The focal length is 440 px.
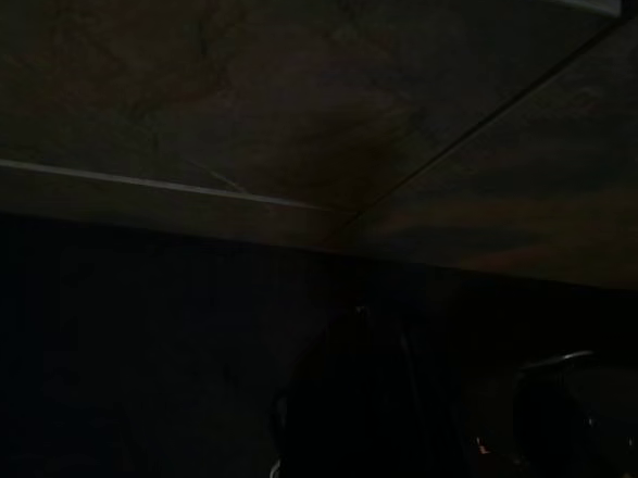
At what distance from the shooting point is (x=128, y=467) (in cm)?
56.9

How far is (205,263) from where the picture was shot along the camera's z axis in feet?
2.066

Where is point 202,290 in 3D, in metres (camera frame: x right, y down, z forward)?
(-0.166, 0.075, 0.628)

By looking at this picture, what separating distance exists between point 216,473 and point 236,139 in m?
0.507

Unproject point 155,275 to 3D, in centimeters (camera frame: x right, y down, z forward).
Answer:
(-22.8, 5.2, 61.3)

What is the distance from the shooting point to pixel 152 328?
1.987 ft

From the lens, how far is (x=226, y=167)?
32.5cm

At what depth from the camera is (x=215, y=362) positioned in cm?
62.1

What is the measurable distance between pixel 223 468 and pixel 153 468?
9.1cm

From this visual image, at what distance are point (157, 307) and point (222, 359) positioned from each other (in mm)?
117

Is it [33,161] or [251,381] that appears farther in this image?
[251,381]

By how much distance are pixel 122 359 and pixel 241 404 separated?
17.6 centimetres

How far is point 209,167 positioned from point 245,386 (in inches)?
15.83

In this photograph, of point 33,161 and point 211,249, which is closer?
point 33,161

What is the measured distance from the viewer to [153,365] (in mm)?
599

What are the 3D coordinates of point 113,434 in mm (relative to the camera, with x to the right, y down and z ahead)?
(-272, 259, 572)

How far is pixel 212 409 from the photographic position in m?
0.608

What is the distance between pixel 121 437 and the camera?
0.574m

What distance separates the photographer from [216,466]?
0.592 meters

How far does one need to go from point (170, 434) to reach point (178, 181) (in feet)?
1.286
